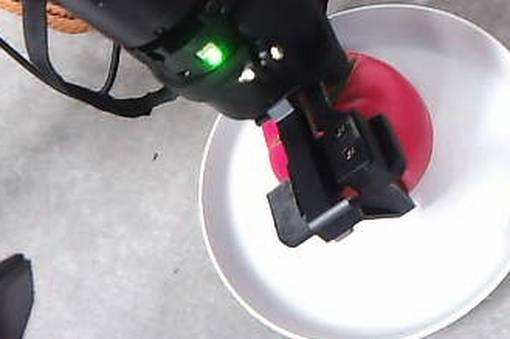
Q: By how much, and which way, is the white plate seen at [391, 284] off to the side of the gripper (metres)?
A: 0.049 m to the right to line up with the white plate seen at [391, 284].
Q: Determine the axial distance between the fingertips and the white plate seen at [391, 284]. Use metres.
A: 0.178 m along the approach axis.
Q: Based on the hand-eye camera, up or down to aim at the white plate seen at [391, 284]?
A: Move the hand down.
